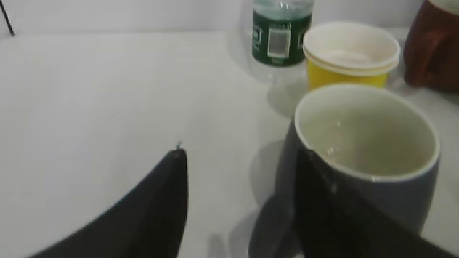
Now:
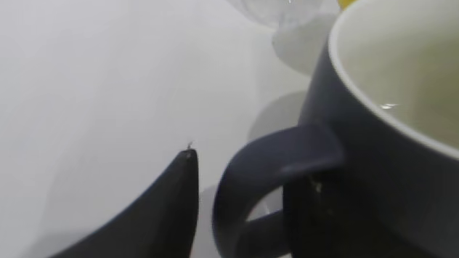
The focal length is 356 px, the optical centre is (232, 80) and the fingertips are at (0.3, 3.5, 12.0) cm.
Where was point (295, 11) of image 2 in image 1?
[284, 75]
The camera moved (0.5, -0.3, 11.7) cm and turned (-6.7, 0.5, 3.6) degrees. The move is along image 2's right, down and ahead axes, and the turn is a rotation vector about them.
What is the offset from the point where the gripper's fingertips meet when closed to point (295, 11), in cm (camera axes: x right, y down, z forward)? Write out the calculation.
In image 1: (284, 75)
Lens distortion: small
Without the rotation = (284, 75) rotated by (6.7, -0.5, -3.6) degrees = (280, 30)
Shift in y = 30 - 11 = 19 px
Pixels from centre = 30 - 80 = -50 px
Depth = (focal length · move down - pixels from centre · move ahead) / shift = (356 · (-0.3) - (-50) · 11.7) / 19 = (-106.8 - (-585)) / 19 = 478.2 / 19 = 25.2 cm
Right of the camera = (x - centre x) · depth / focal length = (295 - 232) · 25.2 / 356 = 4.5 cm
Down from the camera = (y - centre y) · depth / focal length = (11 - 80) · 25.2 / 356 = -4.9 cm
From the fingertips = (right, down, depth) - fingertips = (4.5, -4.9, 25.2) - (0.3, 3.5, 12.0) = (4.2, -8.4, 13.2) cm
Would the fingertips close on that exact spot? no
